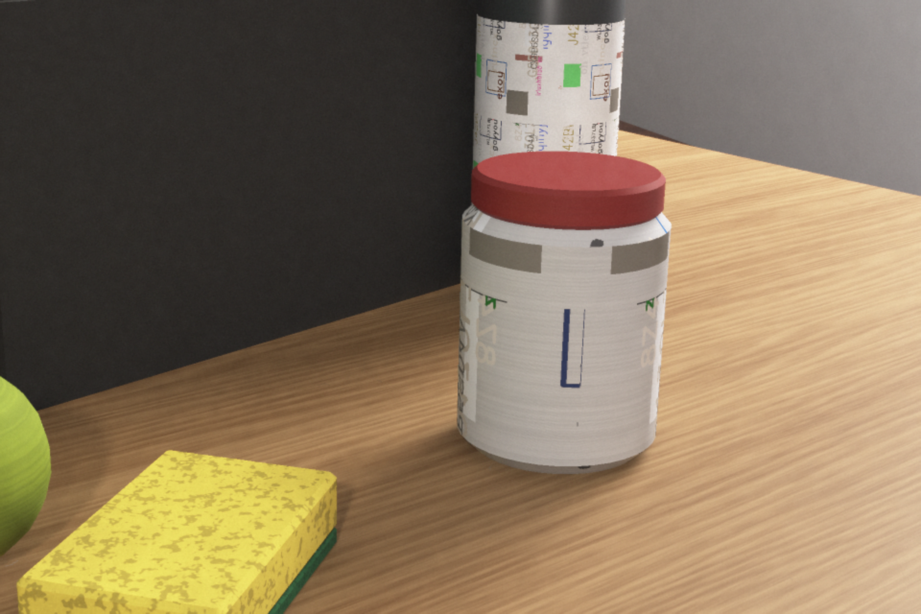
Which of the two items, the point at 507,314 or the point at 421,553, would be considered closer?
the point at 421,553

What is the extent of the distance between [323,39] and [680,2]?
4671 mm

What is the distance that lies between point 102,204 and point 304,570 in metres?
0.215

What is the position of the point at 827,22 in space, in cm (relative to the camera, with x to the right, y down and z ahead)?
(114.2, -88.5, 440.7)

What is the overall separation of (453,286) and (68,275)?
9.81 inches

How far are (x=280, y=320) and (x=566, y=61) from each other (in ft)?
0.624

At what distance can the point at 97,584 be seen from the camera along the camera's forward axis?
0.407 m

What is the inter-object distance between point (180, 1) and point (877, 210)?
1.834ft

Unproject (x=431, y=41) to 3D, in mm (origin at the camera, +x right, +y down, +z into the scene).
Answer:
(-15, -137, 730)

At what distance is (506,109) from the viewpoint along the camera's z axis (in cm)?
71.4

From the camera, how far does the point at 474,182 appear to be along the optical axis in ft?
1.782

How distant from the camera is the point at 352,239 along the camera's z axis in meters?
0.719

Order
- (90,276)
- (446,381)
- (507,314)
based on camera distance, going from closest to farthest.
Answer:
(507,314), (90,276), (446,381)

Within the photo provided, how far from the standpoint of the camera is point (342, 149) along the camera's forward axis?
699 millimetres

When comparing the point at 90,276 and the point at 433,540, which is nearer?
the point at 433,540

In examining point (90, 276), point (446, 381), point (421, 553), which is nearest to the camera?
point (421, 553)

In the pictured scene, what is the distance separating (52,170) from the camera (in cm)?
57.8

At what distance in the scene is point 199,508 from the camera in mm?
455

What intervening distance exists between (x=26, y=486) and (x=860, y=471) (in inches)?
12.46

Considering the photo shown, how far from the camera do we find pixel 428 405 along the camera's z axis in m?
0.616

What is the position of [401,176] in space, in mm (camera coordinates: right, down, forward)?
(-31, -68, 736)

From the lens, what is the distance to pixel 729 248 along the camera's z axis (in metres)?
0.876

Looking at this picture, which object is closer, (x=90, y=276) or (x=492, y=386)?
(x=492, y=386)
